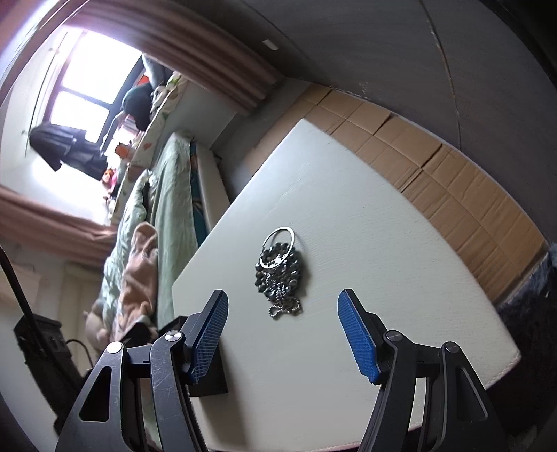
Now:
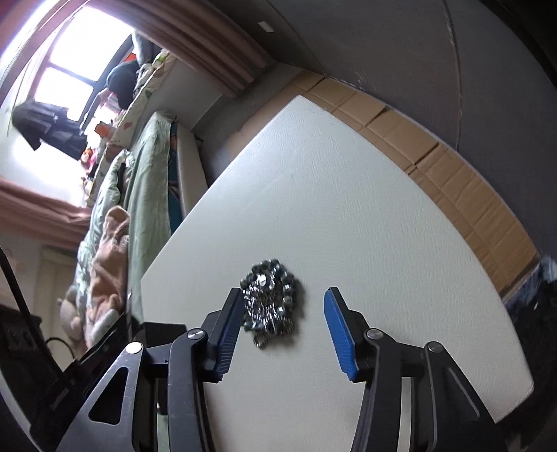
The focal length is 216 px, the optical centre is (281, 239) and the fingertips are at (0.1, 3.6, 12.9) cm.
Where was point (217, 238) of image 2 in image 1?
[243, 244]
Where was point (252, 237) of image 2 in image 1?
[272, 242]
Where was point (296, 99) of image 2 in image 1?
[300, 122]
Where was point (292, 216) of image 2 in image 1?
[304, 223]
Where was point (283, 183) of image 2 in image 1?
[296, 196]
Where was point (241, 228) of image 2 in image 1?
[262, 235]
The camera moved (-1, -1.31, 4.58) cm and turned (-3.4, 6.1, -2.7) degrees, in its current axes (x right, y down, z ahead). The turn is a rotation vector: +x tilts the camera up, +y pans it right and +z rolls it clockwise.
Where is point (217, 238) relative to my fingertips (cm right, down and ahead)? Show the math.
Match in image 1: (243, 244)
Lens distortion: small
Without the rotation = (243, 244) rotated by (3.4, -6.1, 2.7) degrees = (219, 229)
Disparity in y = 229 - 238 = -9 px, too small to triangulate
Depth ≈ 23.9 cm
Right of the camera ≈ -7.3 cm
Down from the camera ≈ -0.1 cm
From the fingertips = (right, down, depth) - fingertips = (-7.3, -0.1, 23.9) - (0.1, 3.6, 12.9) = (-7.4, -3.7, 11.0) cm
Is that point where the fingertips would close? no
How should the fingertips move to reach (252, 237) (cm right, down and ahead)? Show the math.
Match in image 1: (272, 242)
Lens distortion: small
Without the rotation = (272, 242) rotated by (3.4, -6.1, 2.7) degrees = (249, 228)
Disparity in y = 228 - 237 = -9 px, too small to triangulate
Depth ≈ 20.6 cm
Right of the camera = (x - centre x) × depth / focal length = (252 - 281) × 20.6 / 216 = -2.8 cm
Down from the camera = (y - centre y) × depth / focal length = (237 - 239) × 20.6 / 216 = -0.2 cm
From the fingertips = (right, down, depth) - fingertips = (-2.8, -0.2, 20.6) - (0.1, 3.6, 12.9) = (-2.9, -3.8, 7.7) cm
Is that point where the fingertips would close? no
